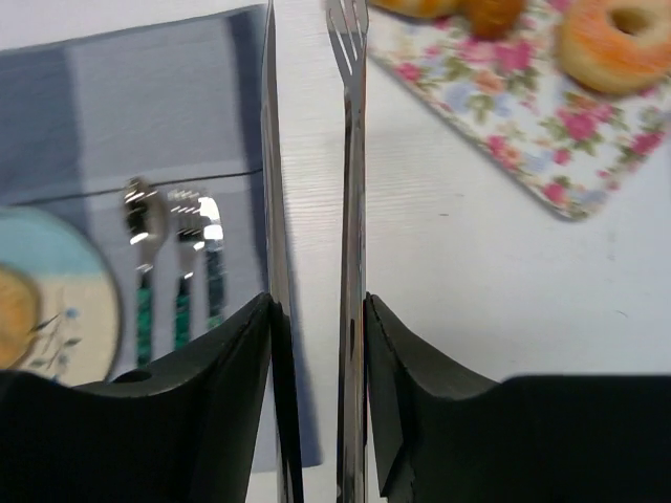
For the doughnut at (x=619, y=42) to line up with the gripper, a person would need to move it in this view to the left.
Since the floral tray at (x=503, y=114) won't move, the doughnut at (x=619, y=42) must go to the left in the image to meet it.
